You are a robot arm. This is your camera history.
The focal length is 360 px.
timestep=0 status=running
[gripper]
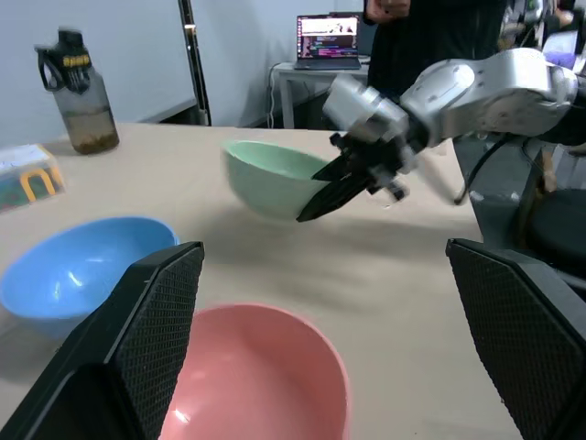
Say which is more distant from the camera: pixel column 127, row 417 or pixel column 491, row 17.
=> Pixel column 491, row 17 is the more distant one.
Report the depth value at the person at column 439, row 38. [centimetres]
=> 92.9 cm or so.
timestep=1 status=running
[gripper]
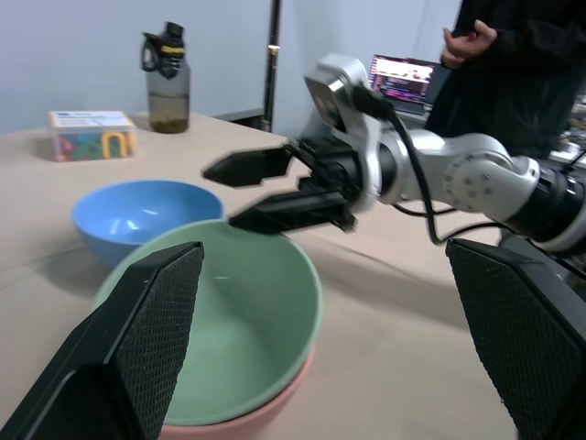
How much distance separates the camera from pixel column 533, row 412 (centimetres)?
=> Approximately 6.6 cm.
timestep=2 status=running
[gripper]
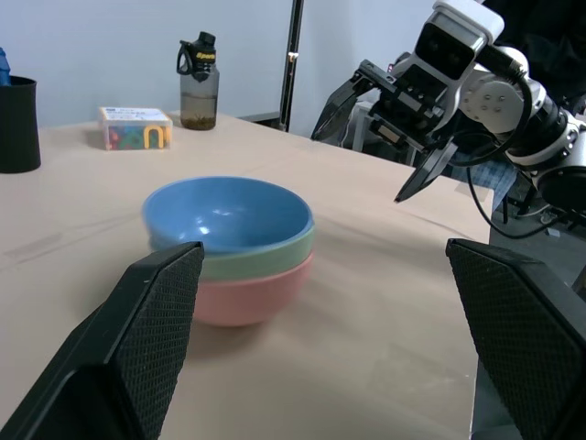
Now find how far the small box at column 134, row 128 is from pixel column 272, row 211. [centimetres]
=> About 43.1 cm, straight-line.
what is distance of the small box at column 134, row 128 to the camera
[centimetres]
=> It's about 63.6 cm away.
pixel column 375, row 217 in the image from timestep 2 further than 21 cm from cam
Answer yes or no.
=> Yes
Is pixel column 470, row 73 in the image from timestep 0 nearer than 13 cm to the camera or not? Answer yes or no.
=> No
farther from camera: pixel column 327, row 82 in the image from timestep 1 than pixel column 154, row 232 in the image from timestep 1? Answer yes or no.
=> No
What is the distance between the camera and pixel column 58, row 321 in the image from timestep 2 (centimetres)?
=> Approximately 27.8 cm.
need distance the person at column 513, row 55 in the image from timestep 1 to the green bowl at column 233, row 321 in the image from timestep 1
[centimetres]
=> Roughly 97.7 cm in a straight line.
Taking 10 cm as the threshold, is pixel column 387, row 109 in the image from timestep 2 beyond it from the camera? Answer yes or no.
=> Yes
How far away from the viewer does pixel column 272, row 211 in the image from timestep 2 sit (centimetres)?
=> Roughly 33.2 cm from the viewpoint.
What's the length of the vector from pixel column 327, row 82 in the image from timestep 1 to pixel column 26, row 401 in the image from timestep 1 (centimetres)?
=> 22.2 cm
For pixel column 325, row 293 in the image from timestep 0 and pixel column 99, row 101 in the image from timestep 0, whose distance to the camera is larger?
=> Pixel column 99, row 101 in the image from timestep 0, it's more distant.
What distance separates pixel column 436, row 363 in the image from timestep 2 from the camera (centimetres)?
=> Approximately 28.8 cm.
